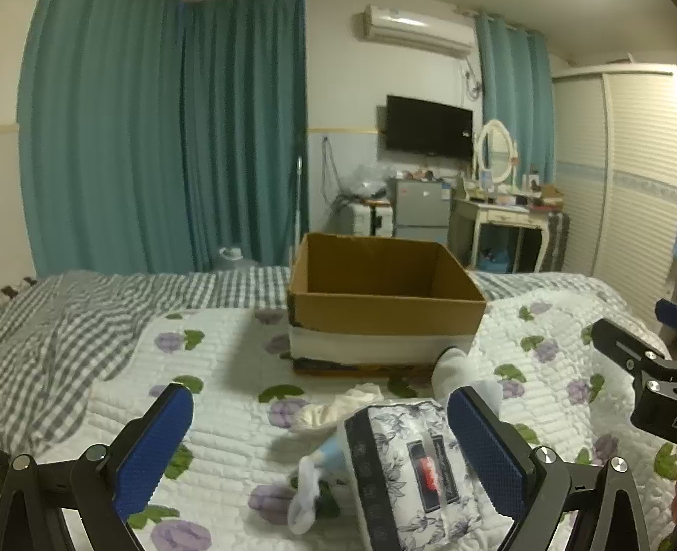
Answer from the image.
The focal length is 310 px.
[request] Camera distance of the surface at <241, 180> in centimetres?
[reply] 213
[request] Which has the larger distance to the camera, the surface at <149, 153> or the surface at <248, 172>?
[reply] surface at <248, 172>
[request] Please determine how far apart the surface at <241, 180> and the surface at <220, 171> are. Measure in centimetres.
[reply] 18
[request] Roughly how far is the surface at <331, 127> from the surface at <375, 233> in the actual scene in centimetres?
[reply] 87
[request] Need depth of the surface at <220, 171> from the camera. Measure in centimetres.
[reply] 207
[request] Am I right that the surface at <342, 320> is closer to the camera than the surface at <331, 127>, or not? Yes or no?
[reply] yes
